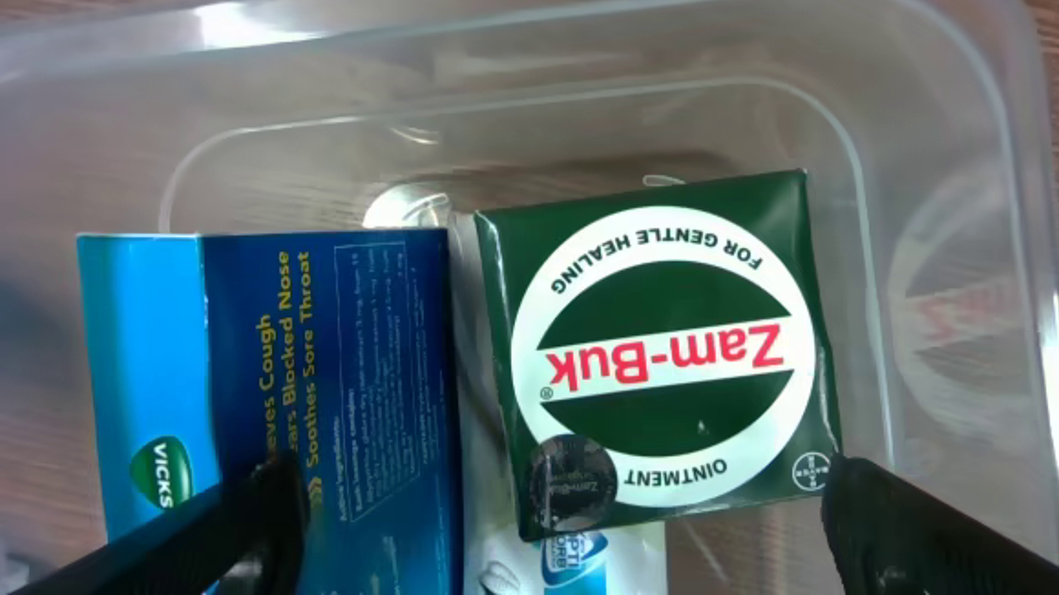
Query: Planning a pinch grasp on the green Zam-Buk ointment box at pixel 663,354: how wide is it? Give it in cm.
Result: Close to 5.9 centimeters.
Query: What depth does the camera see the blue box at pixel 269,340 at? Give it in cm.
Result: The blue box at pixel 269,340 sits about 8.7 centimeters away.
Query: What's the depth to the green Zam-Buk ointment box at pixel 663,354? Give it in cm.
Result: Approximately 10.6 centimeters.
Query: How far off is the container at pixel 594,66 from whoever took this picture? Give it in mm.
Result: Its depth is about 162 millimeters.
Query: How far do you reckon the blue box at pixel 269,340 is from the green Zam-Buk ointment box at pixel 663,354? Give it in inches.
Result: Around 2.5 inches.
